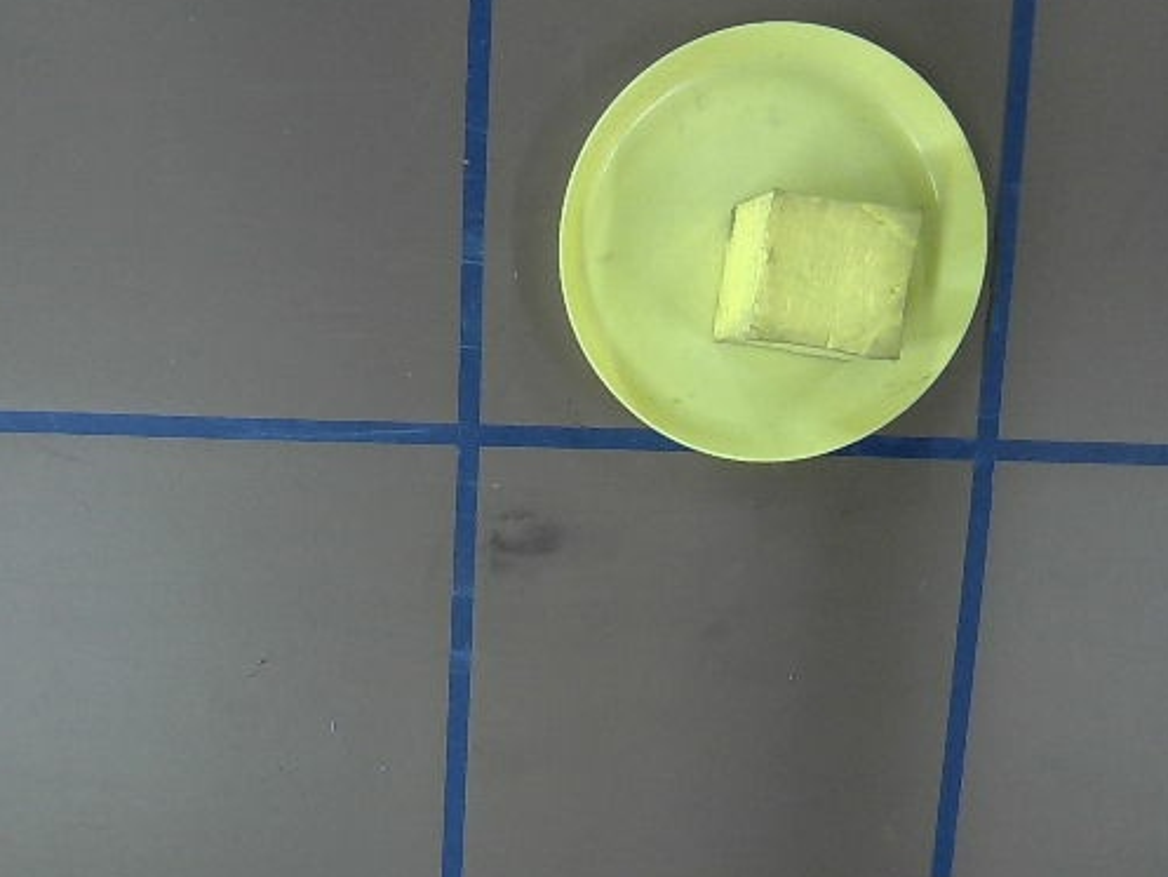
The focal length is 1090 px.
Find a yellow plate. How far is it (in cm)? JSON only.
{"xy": [804, 109], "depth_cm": 47.4}
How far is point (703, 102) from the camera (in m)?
0.47
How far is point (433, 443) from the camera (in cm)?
49.7
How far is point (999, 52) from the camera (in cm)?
47.4
